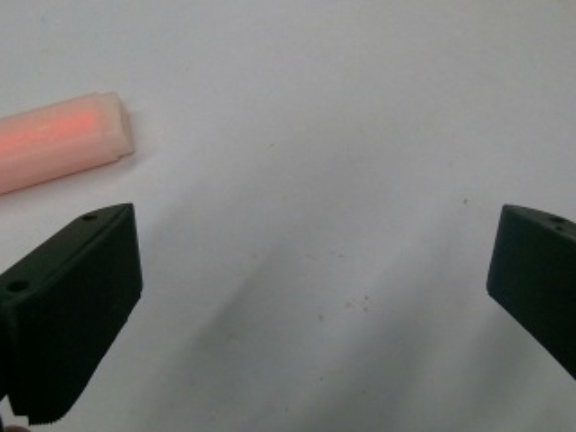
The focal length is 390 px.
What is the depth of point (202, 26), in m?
0.173
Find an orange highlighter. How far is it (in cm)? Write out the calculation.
Position in the image: (4, 155)
Opposite edges: (2, 119), (21, 185)
Apparent span = √((21 - 2)² + (185 - 119)²) = 69 px
Physical span ≈ 2.5 cm
Depth = focal length × physical span / apparent span = 390 × 2.5 / 69 = 14.1 cm
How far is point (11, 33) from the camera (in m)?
0.178
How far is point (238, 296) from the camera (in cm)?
12.5
